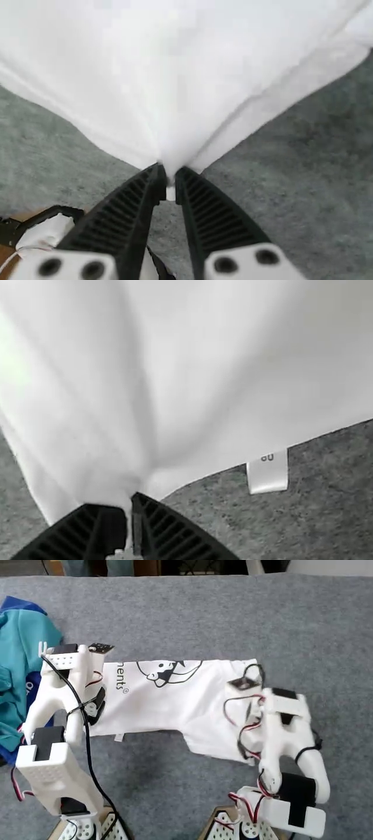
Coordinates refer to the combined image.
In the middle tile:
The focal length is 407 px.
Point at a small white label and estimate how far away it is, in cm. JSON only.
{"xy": [267, 472], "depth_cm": 14.9}
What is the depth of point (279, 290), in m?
0.106
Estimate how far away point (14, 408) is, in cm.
11.8
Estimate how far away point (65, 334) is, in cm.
10.7
